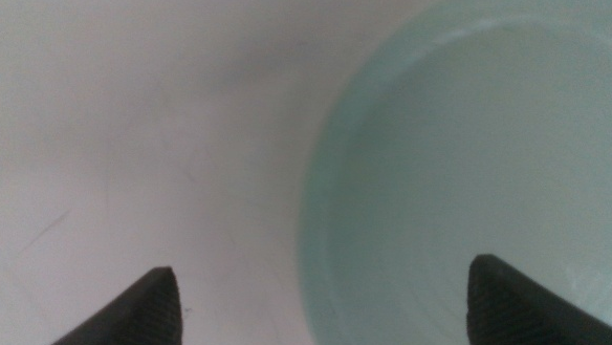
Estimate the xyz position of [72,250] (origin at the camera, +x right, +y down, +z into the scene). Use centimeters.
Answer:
(-7.6, 2.6, 15.8)

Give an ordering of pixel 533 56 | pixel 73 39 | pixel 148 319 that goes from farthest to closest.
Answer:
1. pixel 533 56
2. pixel 73 39
3. pixel 148 319

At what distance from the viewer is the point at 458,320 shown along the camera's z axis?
17.6 cm

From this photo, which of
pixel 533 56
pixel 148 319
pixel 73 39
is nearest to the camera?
pixel 148 319

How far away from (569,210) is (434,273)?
0.200 feet

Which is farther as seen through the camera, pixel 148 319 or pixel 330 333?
pixel 330 333

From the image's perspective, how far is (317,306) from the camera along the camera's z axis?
0.547 ft

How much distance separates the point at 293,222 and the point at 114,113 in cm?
7.1

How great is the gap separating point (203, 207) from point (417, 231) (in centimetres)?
7.8

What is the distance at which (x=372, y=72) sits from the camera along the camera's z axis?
17.1 centimetres

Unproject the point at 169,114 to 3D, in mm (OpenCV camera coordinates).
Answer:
(-47, -20, 164)

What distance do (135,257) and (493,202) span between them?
131 millimetres

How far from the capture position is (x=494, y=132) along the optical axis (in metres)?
0.180

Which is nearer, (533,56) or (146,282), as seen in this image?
(146,282)

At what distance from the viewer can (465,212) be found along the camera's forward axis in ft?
0.583

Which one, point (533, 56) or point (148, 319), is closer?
point (148, 319)

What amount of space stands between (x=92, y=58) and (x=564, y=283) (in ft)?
0.630

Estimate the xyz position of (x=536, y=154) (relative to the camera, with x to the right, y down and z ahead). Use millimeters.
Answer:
(89, -7, 183)

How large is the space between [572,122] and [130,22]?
0.169 meters

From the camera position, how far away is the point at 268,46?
6.65 inches

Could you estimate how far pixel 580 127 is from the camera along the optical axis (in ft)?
0.610

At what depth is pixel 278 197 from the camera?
0.168m

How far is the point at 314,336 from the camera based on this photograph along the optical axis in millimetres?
167
